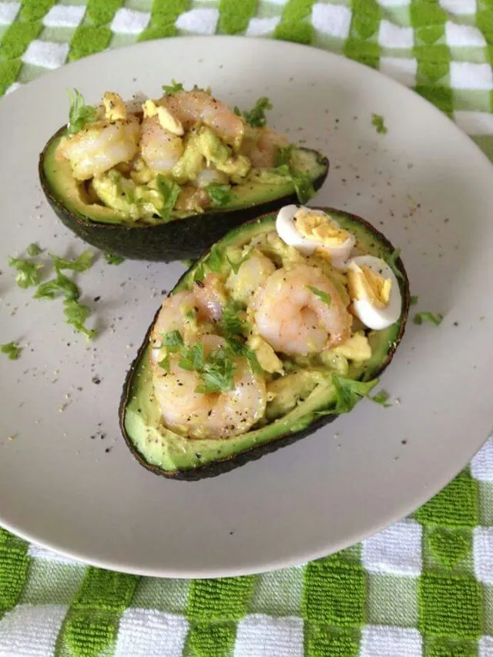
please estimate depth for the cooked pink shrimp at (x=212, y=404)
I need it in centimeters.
32.2 centimeters, roughly.
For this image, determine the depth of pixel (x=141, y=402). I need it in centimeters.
Close to 33.1 centimeters.
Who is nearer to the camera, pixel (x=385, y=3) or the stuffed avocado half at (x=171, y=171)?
I'd say the stuffed avocado half at (x=171, y=171).
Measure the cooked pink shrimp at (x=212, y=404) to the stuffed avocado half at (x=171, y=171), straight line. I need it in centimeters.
I'd say 9.3 centimeters.
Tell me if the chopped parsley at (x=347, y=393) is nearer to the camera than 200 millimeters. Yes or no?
No
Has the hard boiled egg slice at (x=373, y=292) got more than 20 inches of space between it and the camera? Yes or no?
No
